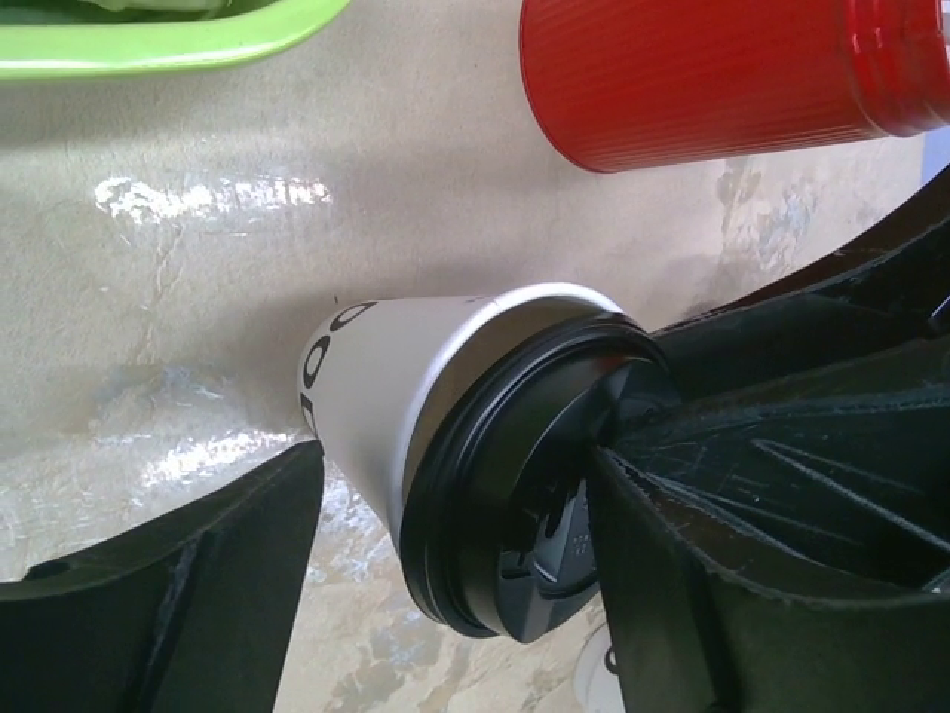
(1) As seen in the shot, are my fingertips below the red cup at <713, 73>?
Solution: Yes.
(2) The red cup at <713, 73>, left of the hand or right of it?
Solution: Right, judging by the image.
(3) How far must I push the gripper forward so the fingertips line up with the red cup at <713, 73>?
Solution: About 4.7 inches, forward only.
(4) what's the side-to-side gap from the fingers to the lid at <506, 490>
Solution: Around 0.5 inches right.
